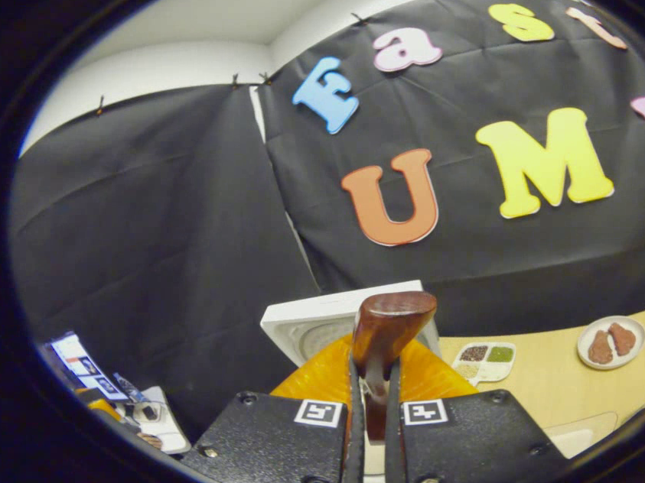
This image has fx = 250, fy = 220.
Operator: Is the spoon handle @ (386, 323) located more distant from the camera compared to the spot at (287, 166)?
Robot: No
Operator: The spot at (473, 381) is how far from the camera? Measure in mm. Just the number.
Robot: 402
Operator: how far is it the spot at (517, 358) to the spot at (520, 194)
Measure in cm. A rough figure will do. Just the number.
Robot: 50
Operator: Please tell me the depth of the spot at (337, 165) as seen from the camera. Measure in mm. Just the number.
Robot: 816
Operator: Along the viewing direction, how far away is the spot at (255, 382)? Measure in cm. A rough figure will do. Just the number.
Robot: 96
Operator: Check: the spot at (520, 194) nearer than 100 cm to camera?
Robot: Yes
